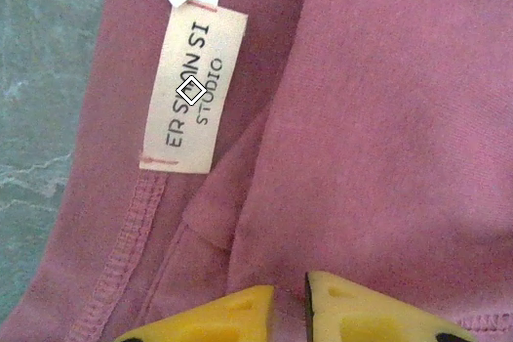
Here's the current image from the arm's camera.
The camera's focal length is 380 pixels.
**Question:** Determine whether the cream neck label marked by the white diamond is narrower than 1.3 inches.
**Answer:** yes

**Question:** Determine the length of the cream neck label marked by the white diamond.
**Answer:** 1.6 inches

